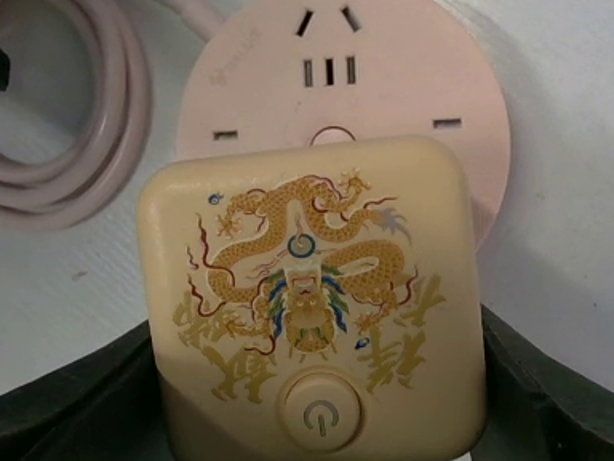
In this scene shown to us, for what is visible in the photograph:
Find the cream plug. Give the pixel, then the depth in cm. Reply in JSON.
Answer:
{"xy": [317, 311], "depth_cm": 10.2}

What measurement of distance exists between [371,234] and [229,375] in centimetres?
3.3

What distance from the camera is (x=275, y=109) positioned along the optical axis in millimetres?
186

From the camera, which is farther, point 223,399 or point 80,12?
point 80,12

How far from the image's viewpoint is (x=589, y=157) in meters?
0.19

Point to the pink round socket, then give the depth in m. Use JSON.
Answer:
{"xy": [344, 63], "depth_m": 0.179}

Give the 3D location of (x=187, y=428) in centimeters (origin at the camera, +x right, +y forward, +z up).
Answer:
(-2.0, 10.7, -3.3)

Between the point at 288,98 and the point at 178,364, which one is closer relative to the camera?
the point at 178,364

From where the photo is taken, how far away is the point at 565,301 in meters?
0.20

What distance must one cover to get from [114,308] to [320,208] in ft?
0.53

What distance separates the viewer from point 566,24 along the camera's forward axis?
0.19 meters

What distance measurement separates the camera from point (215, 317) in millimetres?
104

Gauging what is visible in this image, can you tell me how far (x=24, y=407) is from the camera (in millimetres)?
87

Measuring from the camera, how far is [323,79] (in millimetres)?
181

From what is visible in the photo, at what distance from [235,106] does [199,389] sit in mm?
105

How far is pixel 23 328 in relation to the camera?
25.5 centimetres

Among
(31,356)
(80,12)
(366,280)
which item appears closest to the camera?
(366,280)

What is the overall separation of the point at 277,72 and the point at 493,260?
90mm

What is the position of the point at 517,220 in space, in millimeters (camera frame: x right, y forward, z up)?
(67, 197, 3)
